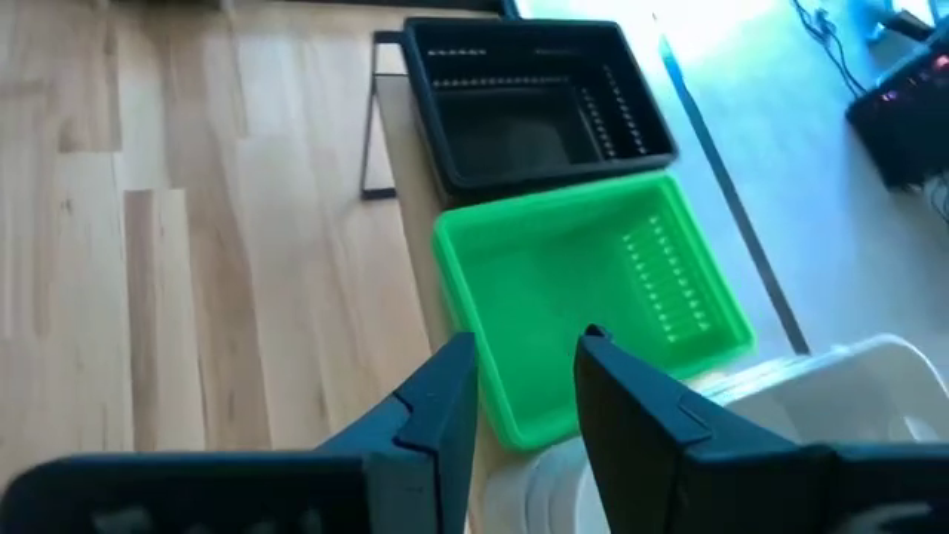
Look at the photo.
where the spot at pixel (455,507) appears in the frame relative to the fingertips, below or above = Below
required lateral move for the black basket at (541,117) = Right
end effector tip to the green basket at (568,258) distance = 22 centimetres
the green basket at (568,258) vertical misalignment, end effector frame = 5 centimetres down
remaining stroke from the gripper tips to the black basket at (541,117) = 28 centimetres
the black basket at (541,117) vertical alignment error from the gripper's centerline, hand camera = 3 centimetres up
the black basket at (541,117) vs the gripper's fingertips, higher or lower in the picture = Higher
